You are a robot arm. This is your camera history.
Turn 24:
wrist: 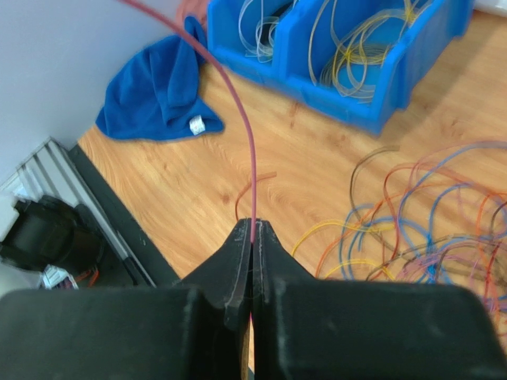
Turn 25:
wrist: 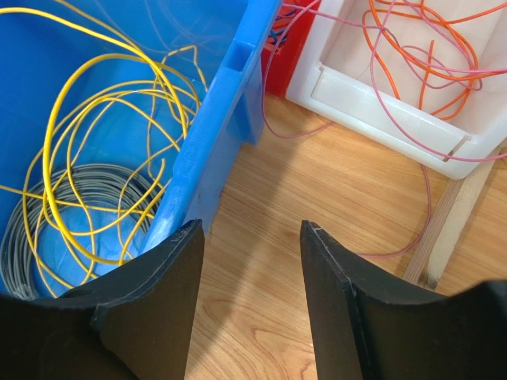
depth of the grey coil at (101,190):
9 inches
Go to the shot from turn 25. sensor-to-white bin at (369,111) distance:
8 inches
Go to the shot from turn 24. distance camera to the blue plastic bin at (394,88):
15 inches
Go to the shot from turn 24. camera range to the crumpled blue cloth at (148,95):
24 inches
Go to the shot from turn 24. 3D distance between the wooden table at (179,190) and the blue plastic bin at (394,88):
13 inches
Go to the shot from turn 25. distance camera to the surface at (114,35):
8 inches
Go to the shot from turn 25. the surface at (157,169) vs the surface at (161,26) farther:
the surface at (157,169)
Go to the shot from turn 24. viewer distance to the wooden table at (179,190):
20 inches
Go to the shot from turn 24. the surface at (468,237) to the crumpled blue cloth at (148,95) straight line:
21 inches
